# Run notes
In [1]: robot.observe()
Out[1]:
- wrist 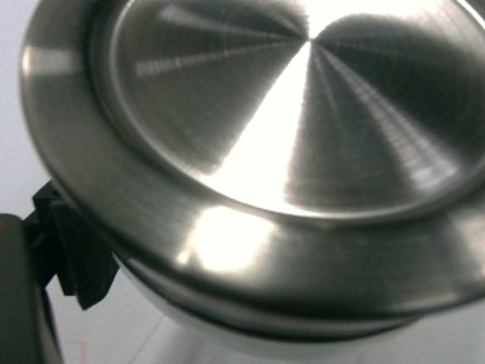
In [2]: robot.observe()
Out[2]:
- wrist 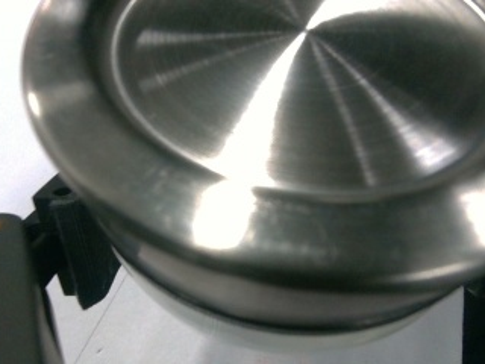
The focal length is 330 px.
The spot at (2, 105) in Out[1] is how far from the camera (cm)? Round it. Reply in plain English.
Relative to the camera, the spot at (2, 105) in Out[1] sits at a depth of 22 cm.
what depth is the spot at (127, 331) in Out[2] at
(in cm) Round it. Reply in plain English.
Measured from the camera, the spot at (127, 331) in Out[2] is 19 cm away.
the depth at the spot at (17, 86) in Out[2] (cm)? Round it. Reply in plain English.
The estimated depth of the spot at (17, 86) in Out[2] from the camera is 27 cm.
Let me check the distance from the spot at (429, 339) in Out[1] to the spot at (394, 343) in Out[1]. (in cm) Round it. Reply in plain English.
The spot at (429, 339) in Out[1] and the spot at (394, 343) in Out[1] are 2 cm apart.
